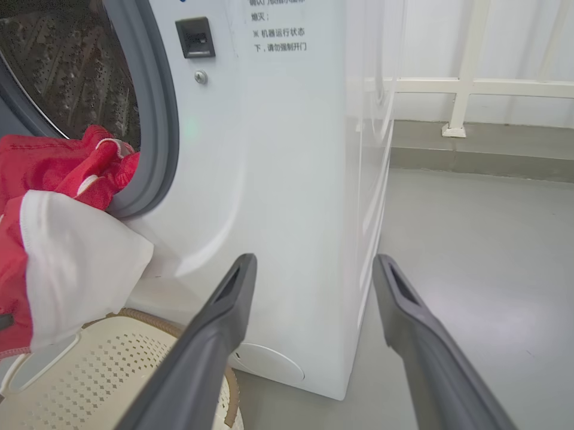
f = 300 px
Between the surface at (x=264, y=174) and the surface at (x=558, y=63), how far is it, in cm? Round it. 102cm
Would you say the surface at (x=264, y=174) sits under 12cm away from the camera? no
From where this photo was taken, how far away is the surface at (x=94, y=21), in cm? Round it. 51cm
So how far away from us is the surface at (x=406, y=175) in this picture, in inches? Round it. 33in
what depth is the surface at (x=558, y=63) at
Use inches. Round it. 29in
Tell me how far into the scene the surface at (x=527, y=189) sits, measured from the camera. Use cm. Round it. 73cm
